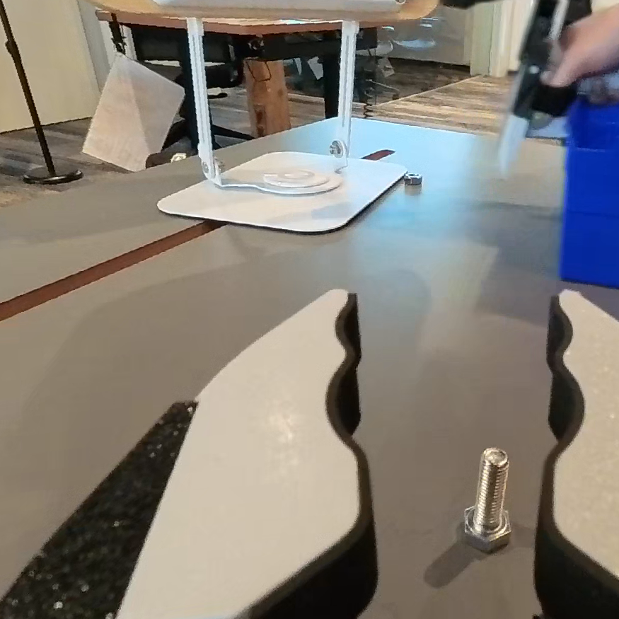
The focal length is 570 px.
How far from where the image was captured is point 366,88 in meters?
4.871

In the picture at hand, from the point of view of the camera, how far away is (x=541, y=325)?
0.324 m

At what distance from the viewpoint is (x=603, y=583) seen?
5.8 cm

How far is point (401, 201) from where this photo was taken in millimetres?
542

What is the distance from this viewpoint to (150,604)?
6.9 cm

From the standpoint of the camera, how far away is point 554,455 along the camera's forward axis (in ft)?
0.270
